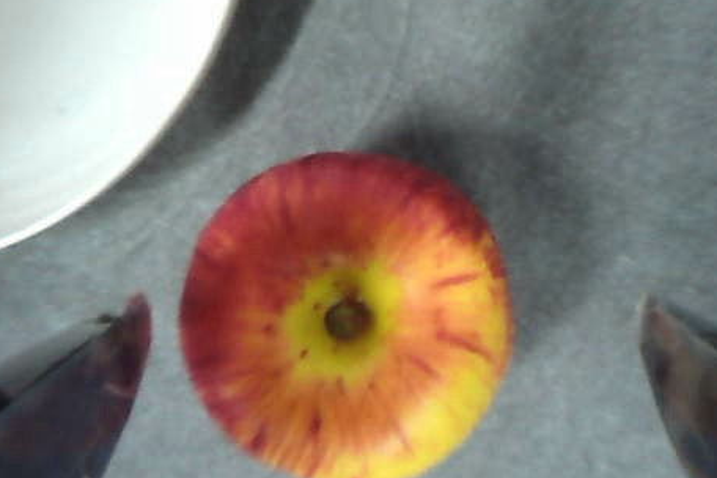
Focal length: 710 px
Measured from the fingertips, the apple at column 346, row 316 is 0.011 metres away.
